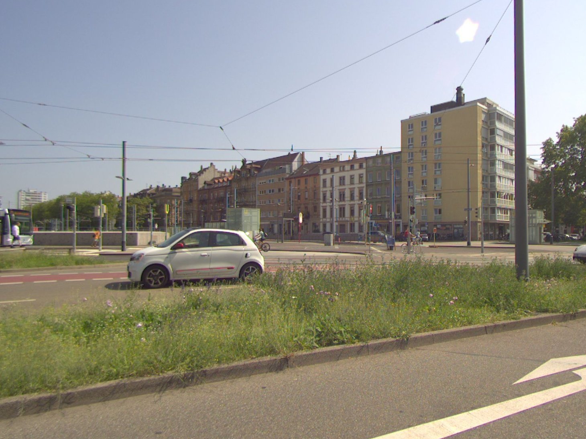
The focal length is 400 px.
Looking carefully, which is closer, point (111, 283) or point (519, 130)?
point (519, 130)

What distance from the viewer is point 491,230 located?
69.6 m

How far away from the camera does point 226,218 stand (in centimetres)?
5241

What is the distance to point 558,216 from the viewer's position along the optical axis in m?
56.7

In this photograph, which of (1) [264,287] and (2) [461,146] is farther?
(2) [461,146]

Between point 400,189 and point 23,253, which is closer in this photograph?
point 23,253

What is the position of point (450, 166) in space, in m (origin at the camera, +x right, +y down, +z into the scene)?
(28.11, -9.01, 68.34)

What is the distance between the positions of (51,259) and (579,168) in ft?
225

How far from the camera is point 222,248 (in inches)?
436

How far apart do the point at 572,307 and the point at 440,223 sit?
221 ft

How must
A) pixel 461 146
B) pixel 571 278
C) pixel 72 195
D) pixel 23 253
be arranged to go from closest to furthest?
pixel 571 278 → pixel 23 253 → pixel 72 195 → pixel 461 146

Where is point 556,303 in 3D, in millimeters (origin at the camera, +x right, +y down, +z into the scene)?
(4437, 1367, 6266)

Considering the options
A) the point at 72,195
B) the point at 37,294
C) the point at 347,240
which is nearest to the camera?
the point at 37,294

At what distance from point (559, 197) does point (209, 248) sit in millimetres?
65782

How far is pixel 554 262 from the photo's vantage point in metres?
9.66

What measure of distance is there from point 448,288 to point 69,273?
1110 centimetres

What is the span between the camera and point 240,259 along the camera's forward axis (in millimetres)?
11266

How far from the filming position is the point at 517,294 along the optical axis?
6397 mm

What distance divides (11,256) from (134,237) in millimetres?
25080

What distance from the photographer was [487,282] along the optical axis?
7.00 meters

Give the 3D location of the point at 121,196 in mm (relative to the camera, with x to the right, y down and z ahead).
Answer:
(-11399, -1505, 27726)

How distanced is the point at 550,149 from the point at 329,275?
74345mm

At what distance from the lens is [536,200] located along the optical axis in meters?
60.2
